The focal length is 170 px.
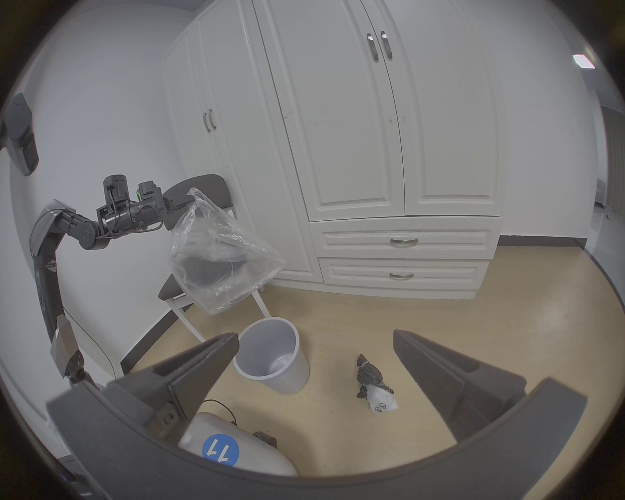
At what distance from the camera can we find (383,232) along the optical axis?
25.19 inches

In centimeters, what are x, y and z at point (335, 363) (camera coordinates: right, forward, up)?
(9.3, 59.8, -45.4)

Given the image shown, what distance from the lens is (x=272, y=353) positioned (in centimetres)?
63.3

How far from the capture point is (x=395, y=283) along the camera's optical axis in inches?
29.77

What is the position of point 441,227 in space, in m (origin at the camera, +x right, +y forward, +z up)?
(0.478, 0.530, 0.086)

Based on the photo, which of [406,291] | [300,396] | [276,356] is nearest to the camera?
[300,396]

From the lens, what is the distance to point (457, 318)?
0.590m

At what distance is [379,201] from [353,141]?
23.8cm

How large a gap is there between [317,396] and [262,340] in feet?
0.974

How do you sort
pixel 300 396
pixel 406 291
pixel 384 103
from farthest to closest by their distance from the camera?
pixel 406 291, pixel 300 396, pixel 384 103

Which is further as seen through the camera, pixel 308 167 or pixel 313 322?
pixel 313 322

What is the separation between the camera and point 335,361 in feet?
1.981

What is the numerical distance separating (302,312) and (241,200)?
68.2cm

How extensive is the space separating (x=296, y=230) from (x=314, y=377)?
644 millimetres

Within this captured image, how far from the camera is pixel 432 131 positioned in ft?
1.300

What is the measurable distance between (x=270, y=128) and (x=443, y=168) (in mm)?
656

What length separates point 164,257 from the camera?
37.60 inches

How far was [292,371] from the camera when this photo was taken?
0.439 metres

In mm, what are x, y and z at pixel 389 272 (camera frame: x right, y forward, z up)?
(355, 735, -101)

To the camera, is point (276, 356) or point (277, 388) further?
point (276, 356)

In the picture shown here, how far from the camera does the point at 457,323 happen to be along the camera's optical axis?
57.2 cm

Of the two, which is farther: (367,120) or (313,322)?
(313,322)

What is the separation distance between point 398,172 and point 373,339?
0.665 m
